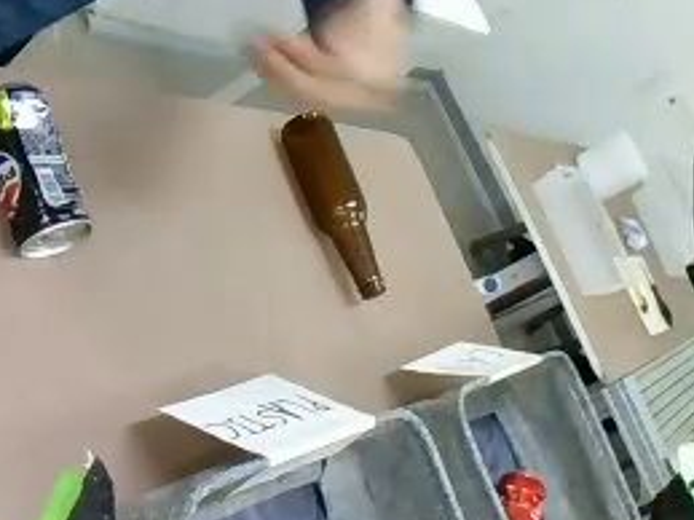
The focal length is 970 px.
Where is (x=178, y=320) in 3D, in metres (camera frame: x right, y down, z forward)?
(-0.128, 0.046, 0.731)

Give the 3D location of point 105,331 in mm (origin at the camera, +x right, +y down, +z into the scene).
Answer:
(-168, 50, 665)

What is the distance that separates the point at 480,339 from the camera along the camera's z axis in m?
1.13

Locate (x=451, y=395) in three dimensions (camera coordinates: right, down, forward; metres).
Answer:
(0.088, 0.113, 0.806)

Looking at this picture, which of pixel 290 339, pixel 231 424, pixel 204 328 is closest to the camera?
pixel 231 424

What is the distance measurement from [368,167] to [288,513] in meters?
0.49

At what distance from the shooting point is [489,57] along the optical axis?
4.02 m

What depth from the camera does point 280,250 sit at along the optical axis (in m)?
0.89

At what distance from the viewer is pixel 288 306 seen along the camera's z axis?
853mm

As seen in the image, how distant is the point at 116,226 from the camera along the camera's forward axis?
0.72 metres

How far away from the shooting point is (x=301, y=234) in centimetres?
92.5

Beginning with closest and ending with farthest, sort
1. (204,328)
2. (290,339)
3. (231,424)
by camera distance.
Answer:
(231,424) → (204,328) → (290,339)

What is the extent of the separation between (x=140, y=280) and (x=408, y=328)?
36.3 centimetres

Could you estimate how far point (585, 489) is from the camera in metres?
1.02

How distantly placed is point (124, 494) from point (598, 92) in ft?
11.32

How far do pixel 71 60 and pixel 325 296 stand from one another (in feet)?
5.23

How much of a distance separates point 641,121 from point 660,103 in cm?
10.5

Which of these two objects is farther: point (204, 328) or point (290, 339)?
point (290, 339)

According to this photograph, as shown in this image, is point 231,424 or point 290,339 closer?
point 231,424

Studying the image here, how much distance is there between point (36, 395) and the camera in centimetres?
59.1

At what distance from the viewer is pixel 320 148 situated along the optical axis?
37.54 inches

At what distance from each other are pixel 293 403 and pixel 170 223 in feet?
0.62
